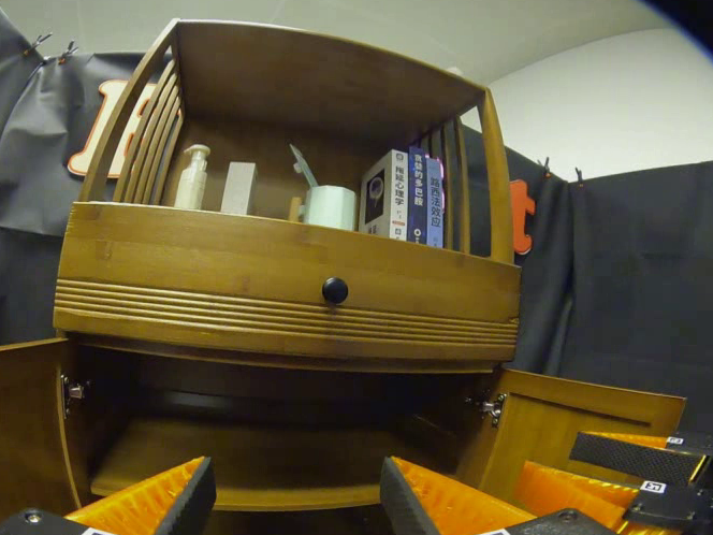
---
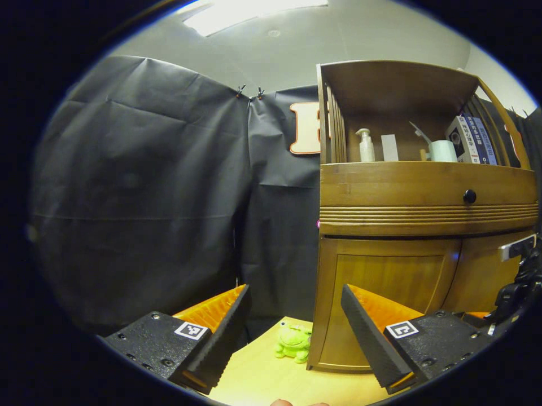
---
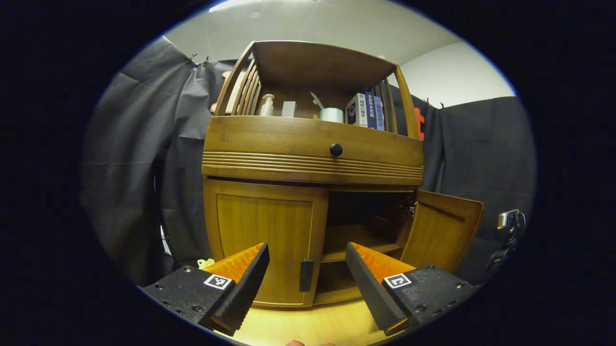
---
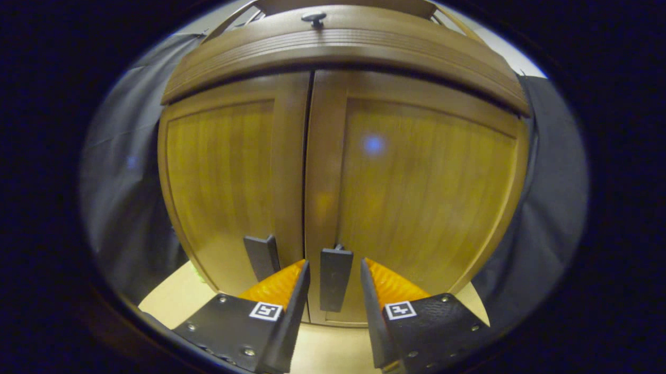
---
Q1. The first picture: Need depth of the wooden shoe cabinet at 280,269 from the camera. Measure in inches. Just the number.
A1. 12.1

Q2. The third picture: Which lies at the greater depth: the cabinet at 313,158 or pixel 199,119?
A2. pixel 199,119

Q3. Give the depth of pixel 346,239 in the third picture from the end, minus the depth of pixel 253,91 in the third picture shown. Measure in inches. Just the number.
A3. -10.1

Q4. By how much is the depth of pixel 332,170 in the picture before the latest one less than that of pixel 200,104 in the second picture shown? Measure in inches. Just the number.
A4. 11.2

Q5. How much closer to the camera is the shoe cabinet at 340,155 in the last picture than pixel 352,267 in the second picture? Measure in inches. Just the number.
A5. 5.4

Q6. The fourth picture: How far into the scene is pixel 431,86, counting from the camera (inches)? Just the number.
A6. 4.4

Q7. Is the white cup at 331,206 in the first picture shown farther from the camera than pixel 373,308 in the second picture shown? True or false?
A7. true

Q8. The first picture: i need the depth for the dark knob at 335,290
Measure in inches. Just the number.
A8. 12.3

